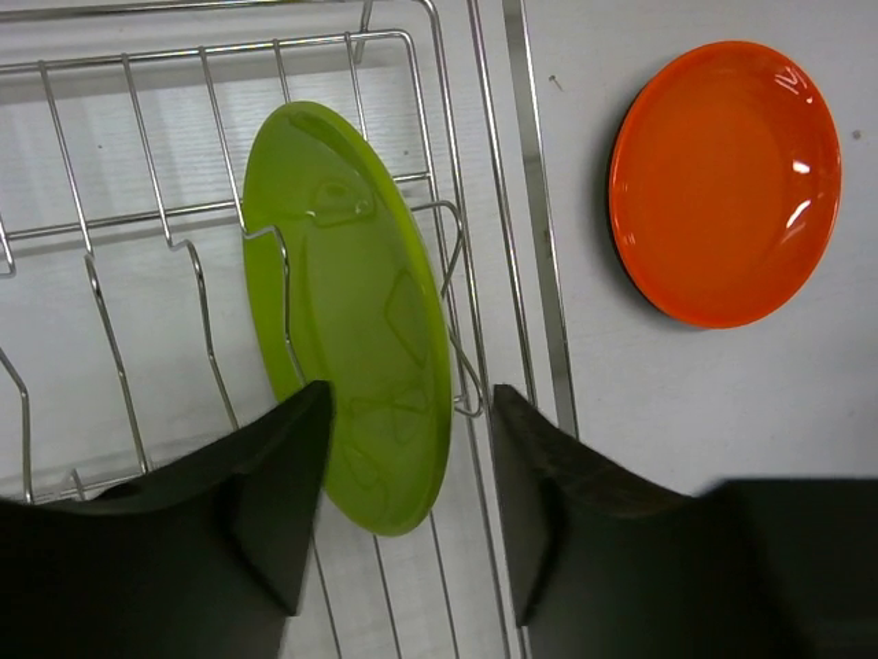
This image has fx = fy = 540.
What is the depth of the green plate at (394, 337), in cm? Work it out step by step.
Physical size: about 13.1 cm
Edge pixels: (295, 103), (421, 519)
Apparent size = sqrt((421 - 295)^2 + (519 - 103)^2) = 435 px
Depth = focal length * physical size / apparent size = 540 * 13.1 / 435 = 16.3 cm
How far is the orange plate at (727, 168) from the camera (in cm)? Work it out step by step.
Physical size: about 14.9 cm
Edge pixels: (725, 43), (725, 326)
Apparent size = 326 - 43 = 283 px
Depth = focal length * physical size / apparent size = 540 * 14.9 / 283 = 28.4 cm
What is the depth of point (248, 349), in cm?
26.2
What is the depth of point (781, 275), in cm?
31.1
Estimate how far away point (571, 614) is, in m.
0.065
